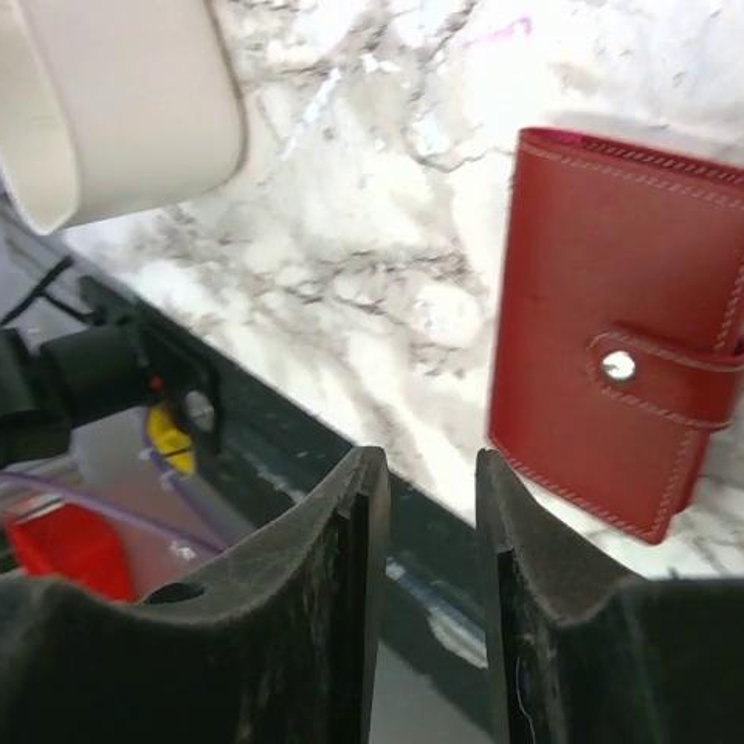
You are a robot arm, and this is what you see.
Check: the red leather card holder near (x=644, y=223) lies to the left of the end effector? no
